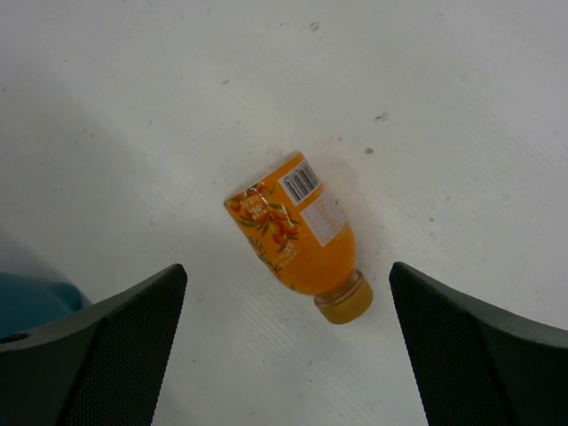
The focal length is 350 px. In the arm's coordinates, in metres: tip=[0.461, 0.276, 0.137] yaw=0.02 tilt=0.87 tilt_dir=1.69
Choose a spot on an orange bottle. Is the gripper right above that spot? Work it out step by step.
Orange bottle: pixel (295, 232)
Going straight down, the gripper lands at: (301, 246)
Offset right in the image: about -0.004 m
Offset up in the image: about 0.008 m
Image right, in the arm's axes = (cos(yaw), sin(yaw)) = (cos(0.02), sin(0.02)) = (1.000, 0.020)
Image up, in the arm's axes = (-sin(yaw), cos(yaw)) = (-0.020, 1.000)
Move = offset right * image right + offset up * image up = -0.004 * (1.000, 0.020) + 0.008 * (-0.020, 1.000) = (-0.004, 0.008) m
Target = tip + move = (0.461, 0.276) + (-0.004, 0.008) = (0.457, 0.284) m
Distance to move = sqrt((-0.004)^2 + 0.008^2) = 0.009 m
Lined up (within 0.02 m)? 0.009 < 0.02, so yes
